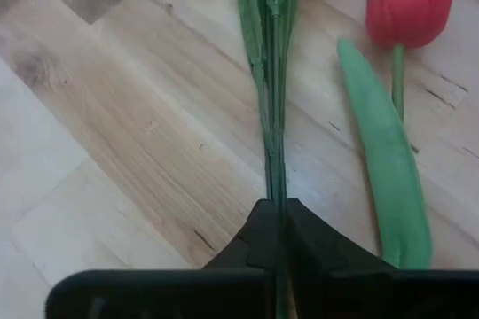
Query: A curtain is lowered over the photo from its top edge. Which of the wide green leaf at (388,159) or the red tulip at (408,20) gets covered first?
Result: the red tulip
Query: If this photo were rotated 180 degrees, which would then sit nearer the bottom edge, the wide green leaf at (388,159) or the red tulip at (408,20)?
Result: the red tulip
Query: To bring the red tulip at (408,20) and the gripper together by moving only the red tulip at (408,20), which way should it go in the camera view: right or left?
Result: left
